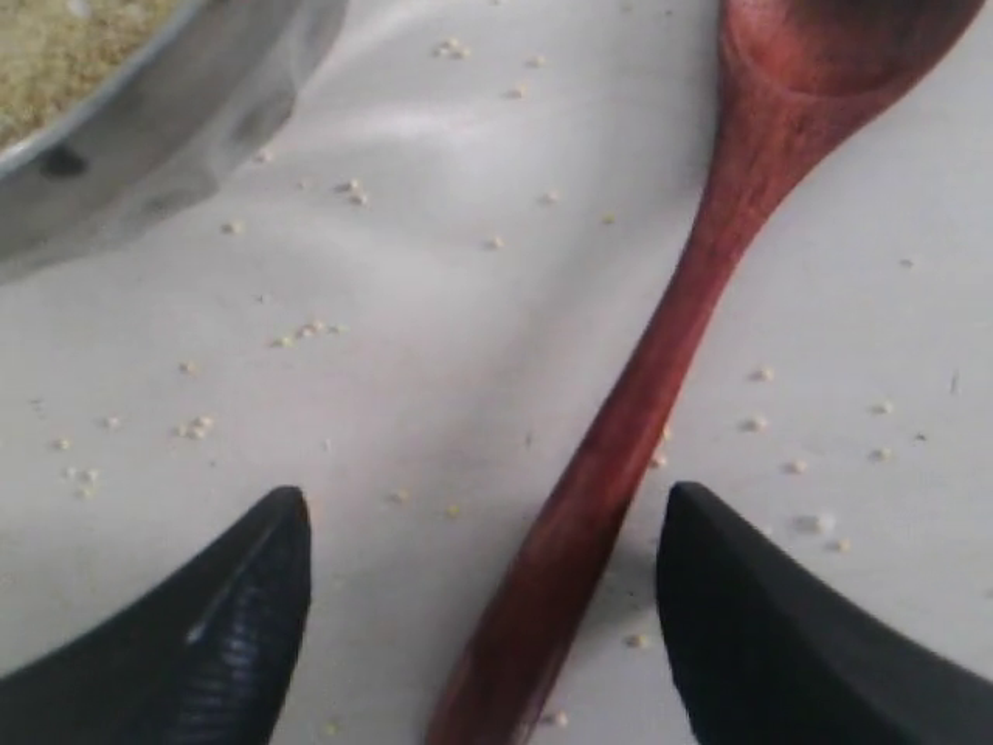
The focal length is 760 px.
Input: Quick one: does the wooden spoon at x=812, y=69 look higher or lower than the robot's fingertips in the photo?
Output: higher
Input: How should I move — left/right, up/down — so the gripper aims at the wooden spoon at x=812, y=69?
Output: right 5.3cm / up 6.9cm
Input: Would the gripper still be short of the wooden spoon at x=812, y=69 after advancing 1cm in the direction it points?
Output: yes
